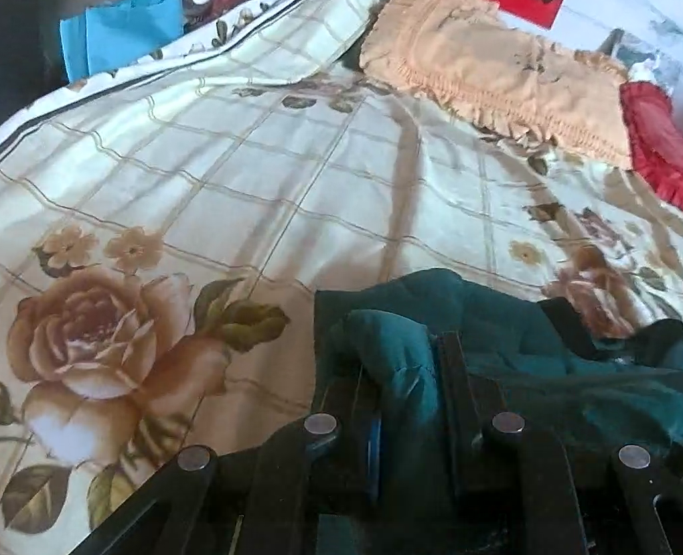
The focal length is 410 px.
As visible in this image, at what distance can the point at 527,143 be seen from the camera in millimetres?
747

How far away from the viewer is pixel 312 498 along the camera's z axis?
68mm

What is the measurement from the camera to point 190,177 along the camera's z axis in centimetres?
41.1

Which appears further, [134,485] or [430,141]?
[430,141]

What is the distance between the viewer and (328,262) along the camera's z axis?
0.36m

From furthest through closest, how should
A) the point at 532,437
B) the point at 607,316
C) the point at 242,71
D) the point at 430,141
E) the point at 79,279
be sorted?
the point at 242,71
the point at 430,141
the point at 607,316
the point at 79,279
the point at 532,437

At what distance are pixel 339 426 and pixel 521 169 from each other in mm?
548

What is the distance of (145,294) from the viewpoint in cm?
30.8

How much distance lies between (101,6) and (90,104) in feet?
1.39

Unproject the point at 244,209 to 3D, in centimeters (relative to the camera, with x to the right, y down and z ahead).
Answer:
(-9.7, -6.5, 39.3)

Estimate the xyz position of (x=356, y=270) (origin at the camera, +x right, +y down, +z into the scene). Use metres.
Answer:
(0.013, -0.006, 0.361)

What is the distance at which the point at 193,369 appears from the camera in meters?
0.27

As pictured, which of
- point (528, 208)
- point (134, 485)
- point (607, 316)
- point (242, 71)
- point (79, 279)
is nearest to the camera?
point (134, 485)

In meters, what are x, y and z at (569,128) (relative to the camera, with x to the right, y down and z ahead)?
(0.480, -0.317, 0.740)

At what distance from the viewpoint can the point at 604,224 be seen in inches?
19.68

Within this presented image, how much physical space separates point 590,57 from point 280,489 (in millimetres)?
1227

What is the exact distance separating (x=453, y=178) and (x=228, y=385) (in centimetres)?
37.3

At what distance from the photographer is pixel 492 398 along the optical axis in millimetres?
85

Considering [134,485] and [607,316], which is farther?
[607,316]

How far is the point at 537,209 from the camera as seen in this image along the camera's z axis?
0.47m

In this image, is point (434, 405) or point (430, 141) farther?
point (430, 141)

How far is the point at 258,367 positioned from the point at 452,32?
81.3 cm

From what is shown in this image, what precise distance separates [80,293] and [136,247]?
0.07m
